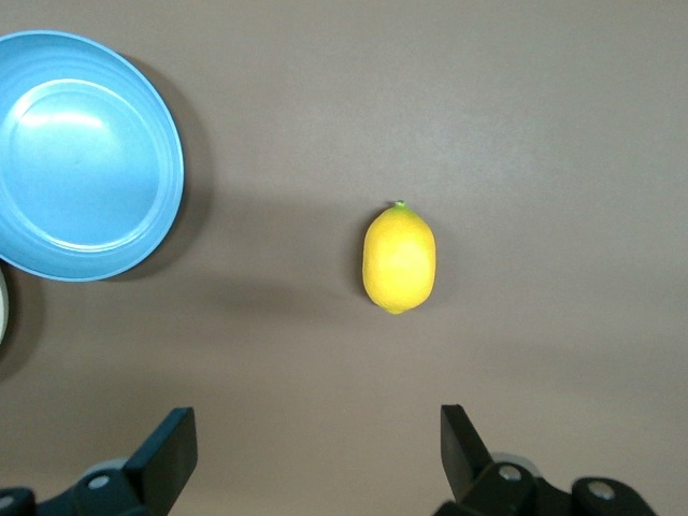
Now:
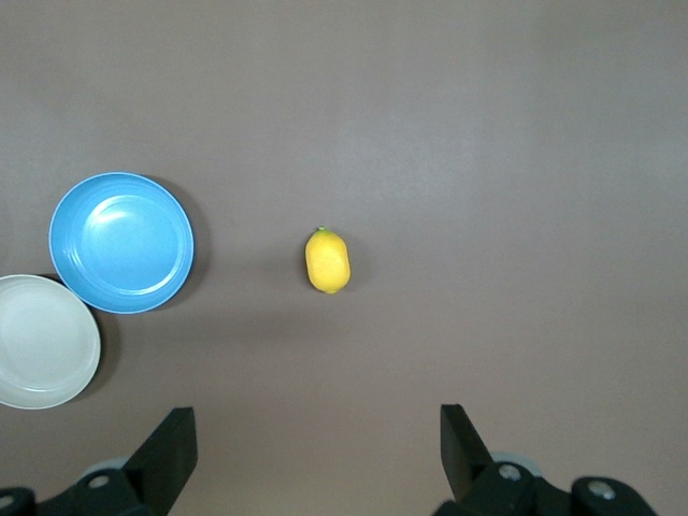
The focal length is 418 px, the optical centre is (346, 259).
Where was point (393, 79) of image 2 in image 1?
out of view
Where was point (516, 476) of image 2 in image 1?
on the gripper
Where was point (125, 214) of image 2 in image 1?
[78, 115]
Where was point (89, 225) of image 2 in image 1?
[15, 122]
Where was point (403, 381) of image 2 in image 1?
hidden
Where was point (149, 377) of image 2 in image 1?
[87, 378]
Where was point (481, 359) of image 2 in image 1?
[588, 442]
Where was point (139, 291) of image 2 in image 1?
[86, 248]
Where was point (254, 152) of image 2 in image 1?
[312, 50]
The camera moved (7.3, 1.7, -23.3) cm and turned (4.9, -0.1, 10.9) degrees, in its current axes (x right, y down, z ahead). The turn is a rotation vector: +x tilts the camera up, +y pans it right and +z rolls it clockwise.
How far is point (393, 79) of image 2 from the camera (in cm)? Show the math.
Match in image 1: out of view, so can't triangulate
Depth by eye ≈ 58.1 cm
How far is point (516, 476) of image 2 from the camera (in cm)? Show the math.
Match in image 1: it moves with the camera, so can't triangulate
Depth by eye ≈ 10.1 cm
